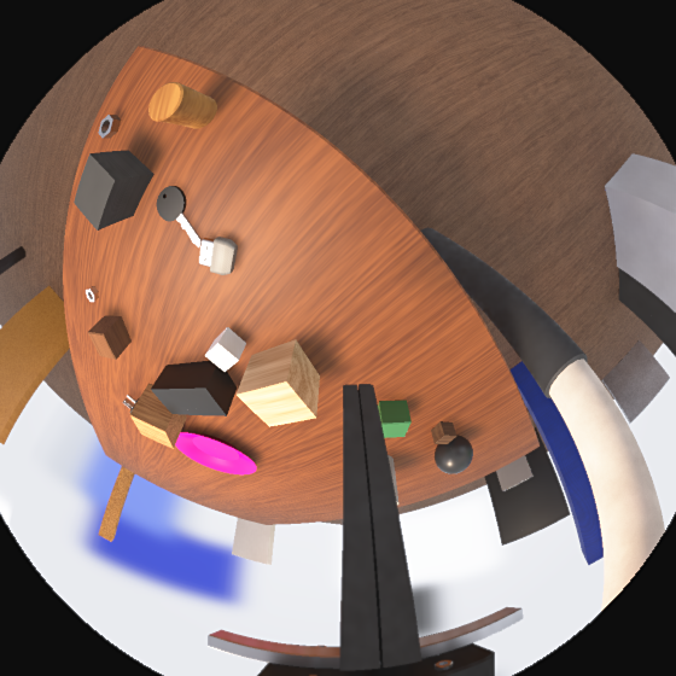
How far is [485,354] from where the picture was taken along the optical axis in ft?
0.71

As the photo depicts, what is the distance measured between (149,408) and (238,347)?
182 mm

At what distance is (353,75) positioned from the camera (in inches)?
16.66

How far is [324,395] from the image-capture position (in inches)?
9.98

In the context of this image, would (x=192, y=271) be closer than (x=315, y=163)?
No

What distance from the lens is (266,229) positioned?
0.487ft

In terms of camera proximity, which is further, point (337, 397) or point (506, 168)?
point (506, 168)

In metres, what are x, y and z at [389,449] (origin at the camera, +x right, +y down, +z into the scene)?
(0.081, 0.176, 0.339)

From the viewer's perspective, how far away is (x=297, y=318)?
19.3 cm

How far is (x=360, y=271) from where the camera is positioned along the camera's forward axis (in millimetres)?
168

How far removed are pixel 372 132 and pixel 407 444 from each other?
87.0 cm

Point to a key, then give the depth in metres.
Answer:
(176, 210), 0.130 metres

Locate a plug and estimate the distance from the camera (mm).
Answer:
(219, 255), 149 mm

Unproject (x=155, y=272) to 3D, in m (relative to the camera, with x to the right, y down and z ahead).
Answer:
(-0.164, -0.059, 0.162)

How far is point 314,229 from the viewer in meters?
0.15

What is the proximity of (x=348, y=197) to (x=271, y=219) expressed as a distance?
5.4cm

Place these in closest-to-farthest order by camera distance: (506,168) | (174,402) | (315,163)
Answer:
(315,163)
(174,402)
(506,168)

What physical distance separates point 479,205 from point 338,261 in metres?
0.88

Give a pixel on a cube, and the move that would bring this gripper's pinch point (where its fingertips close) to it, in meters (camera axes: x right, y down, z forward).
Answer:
(280,385), offset (-0.052, 0.010, 0.054)

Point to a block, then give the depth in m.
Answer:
(394, 418), 0.239 m

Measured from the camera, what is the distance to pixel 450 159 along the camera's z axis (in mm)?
597

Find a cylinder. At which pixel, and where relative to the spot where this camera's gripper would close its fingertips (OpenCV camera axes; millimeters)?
[191, 120], offset (-98, -157, -37)
